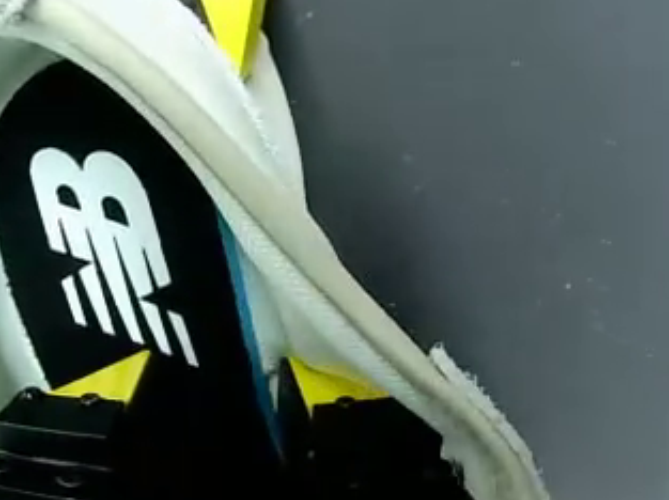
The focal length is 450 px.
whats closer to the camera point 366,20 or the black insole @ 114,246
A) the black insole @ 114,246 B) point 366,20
A
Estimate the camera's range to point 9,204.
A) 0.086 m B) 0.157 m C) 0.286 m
A
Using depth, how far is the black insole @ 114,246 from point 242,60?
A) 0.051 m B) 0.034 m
A
